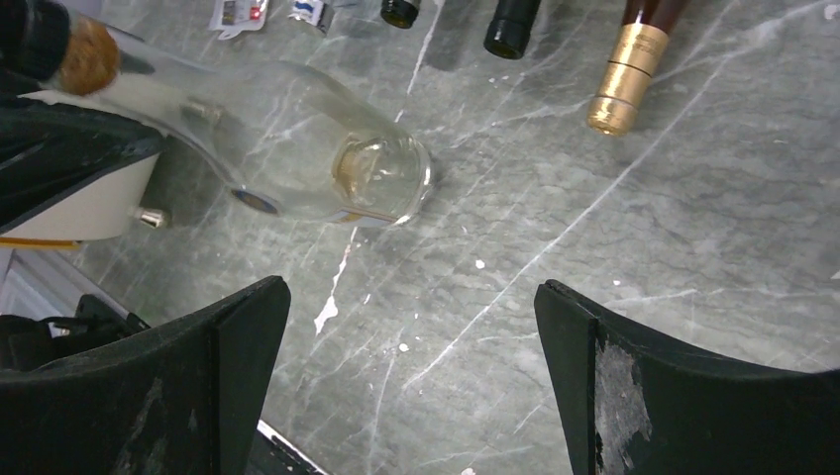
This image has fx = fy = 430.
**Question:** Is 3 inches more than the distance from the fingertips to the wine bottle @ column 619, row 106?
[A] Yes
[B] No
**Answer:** B

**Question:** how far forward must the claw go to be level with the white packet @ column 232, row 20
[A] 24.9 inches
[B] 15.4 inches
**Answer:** B

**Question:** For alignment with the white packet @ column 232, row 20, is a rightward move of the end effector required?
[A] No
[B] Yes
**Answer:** A

